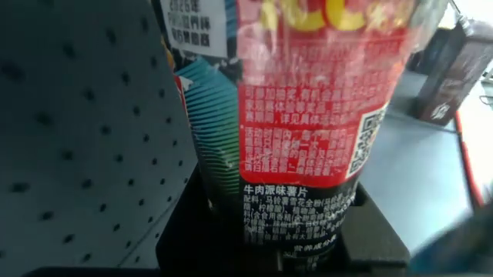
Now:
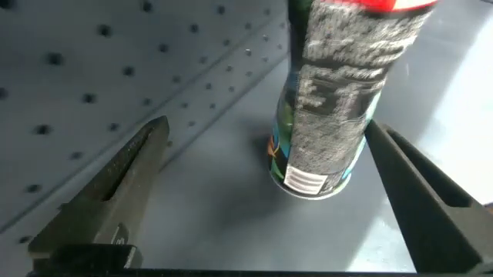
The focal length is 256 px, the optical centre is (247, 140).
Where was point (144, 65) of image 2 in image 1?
[127, 219]
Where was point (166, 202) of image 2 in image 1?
out of view
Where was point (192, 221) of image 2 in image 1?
out of view
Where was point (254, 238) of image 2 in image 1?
out of view
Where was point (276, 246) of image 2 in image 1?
out of view
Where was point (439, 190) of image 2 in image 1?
on the gripper
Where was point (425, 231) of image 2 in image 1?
on the gripper
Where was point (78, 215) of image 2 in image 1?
on the gripper
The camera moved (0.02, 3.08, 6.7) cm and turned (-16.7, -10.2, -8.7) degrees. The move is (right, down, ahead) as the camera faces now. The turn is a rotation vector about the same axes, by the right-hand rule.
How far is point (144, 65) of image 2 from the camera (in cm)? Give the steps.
In image 1: (127, 219)
Lens distortion: small
With the camera's turn undone = (127, 219) rotated by (16.7, 10.2, 8.7) degrees = (178, 126)
Parallax in y = 126 - 65 = 61 px
Pixels from centre = 126 - 140 = -14 px
Depth = (focal length * move down - pixels from centre * move ahead) / parallax = (256 * 3.08 - (-14) * 6.7) / 61 = (788.48 - (-93.8)) / 61 = 882.28 / 61 = 14.5 cm
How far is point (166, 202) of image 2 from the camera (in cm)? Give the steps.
In image 1: out of view, so can't triangulate
Depth: about 18.5 cm
